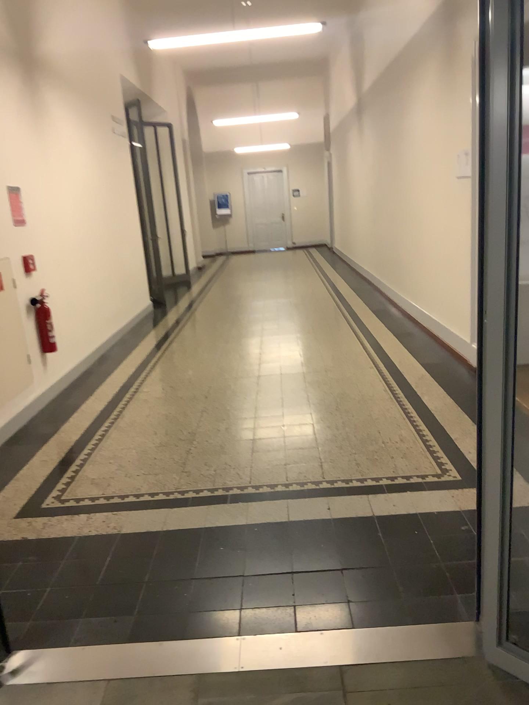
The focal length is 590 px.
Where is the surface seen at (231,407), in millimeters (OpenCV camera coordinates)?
(-236, 467, 4352)

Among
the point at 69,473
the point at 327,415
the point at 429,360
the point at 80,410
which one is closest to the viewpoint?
the point at 69,473

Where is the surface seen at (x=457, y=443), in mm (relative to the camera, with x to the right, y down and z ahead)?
(1152, 586, 3479)

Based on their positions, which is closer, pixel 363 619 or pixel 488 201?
pixel 488 201

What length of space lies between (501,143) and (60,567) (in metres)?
2.36

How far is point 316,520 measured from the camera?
2.79 meters

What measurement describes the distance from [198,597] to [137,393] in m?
2.76

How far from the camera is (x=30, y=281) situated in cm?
468

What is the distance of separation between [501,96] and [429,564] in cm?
176

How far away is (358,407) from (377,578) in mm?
1982

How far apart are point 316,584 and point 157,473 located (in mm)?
1372

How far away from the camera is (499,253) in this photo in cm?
158

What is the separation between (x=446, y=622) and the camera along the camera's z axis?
2.02 metres

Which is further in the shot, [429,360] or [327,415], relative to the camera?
[429,360]

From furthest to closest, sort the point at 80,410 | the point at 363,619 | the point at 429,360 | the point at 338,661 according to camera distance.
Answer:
the point at 429,360 > the point at 80,410 > the point at 363,619 > the point at 338,661

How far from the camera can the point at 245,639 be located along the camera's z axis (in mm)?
2016

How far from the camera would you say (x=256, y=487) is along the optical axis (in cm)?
313

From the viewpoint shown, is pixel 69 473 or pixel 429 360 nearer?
pixel 69 473

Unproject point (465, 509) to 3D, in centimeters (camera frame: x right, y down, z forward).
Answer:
(95, 77, 274)

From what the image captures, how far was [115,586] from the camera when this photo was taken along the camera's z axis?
7.86ft

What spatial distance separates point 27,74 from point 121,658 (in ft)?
14.8

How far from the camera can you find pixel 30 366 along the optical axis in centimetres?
461

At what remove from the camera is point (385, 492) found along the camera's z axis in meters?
2.97
